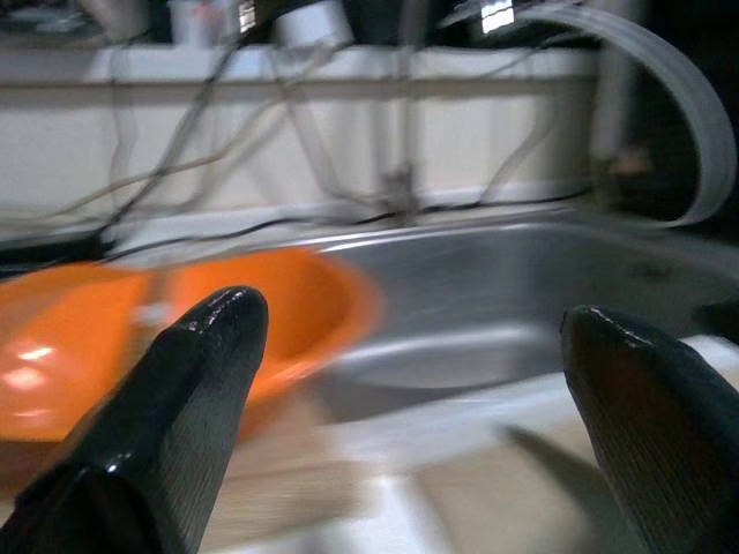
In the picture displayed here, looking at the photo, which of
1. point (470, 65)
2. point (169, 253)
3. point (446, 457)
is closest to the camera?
point (446, 457)

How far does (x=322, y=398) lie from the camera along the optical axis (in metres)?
0.275

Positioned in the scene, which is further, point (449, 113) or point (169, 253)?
point (449, 113)

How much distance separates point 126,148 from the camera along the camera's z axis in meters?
0.583

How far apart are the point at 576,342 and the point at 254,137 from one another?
2.048 ft

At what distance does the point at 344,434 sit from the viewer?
0.242m

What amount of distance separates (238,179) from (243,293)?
60.3 cm

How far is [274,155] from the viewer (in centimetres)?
66.5

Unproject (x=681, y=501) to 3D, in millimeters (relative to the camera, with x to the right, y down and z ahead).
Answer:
(43, 31, 65)

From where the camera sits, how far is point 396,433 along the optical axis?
0.244m

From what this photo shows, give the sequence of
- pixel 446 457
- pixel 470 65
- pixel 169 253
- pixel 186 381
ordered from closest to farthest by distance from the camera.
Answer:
1. pixel 186 381
2. pixel 446 457
3. pixel 169 253
4. pixel 470 65

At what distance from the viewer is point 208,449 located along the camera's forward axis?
0.240ft

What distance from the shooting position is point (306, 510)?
0.644ft

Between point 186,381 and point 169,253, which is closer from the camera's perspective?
point 186,381

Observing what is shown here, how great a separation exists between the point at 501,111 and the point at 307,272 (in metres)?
0.579

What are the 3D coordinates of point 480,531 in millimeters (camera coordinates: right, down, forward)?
(43, 101, 189)

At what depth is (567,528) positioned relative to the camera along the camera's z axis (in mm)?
192

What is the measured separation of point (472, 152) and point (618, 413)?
0.741 m

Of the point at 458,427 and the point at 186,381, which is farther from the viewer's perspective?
the point at 458,427

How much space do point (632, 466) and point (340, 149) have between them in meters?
0.665

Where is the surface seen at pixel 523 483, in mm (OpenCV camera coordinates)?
(66, 90, 208)

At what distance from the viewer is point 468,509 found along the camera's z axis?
0.646 feet

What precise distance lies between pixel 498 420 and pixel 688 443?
0.195 metres
